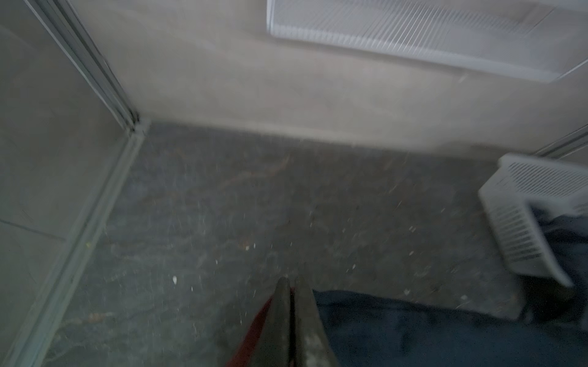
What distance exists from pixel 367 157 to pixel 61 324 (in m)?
0.660

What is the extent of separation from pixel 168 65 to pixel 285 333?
496 millimetres

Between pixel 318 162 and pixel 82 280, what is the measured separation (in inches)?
19.64

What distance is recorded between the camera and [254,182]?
47.4 cm

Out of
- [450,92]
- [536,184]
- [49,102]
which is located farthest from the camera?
[536,184]

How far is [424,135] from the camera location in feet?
1.889

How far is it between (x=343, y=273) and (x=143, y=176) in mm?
464

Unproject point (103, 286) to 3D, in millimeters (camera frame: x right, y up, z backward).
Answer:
(-319, -173, -345)

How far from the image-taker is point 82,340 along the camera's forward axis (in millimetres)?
310

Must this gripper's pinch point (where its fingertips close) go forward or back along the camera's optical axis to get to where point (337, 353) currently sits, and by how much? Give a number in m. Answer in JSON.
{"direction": "forward", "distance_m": 0.086}

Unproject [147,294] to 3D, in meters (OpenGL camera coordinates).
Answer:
(-0.247, -0.187, -0.348)

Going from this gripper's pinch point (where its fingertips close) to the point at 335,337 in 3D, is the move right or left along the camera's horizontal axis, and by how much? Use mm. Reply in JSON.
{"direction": "right", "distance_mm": 39}

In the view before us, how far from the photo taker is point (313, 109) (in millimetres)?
503

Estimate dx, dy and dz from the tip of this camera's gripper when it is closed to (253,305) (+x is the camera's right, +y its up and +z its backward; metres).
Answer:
(-0.069, -0.161, -0.267)

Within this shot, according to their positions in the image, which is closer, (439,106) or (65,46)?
(65,46)

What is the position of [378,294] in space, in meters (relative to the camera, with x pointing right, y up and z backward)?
(0.168, -0.215, -0.400)

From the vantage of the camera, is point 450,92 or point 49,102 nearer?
point 49,102

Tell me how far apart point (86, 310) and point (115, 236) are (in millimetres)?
110

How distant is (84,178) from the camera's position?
16.72 inches

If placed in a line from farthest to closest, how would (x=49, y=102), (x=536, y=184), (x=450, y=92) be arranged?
(x=536, y=184) > (x=450, y=92) > (x=49, y=102)

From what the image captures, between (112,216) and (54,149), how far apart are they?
141 millimetres

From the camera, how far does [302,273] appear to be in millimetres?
397

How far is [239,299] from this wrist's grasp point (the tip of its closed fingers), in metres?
0.323

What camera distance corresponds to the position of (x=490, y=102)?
1.600 feet

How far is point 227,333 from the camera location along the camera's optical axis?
0.339 meters

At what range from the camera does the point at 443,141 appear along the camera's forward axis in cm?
59.3
